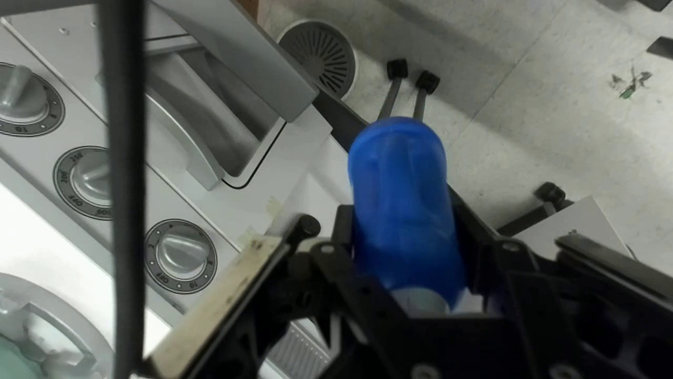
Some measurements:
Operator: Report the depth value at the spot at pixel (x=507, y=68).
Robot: roughly 97.7 centimetres
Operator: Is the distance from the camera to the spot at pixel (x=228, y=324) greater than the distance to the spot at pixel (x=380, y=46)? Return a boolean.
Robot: false
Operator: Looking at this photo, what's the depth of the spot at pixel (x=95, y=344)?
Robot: roughly 26.7 centimetres
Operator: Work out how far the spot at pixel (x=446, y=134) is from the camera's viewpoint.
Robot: roughly 110.1 centimetres
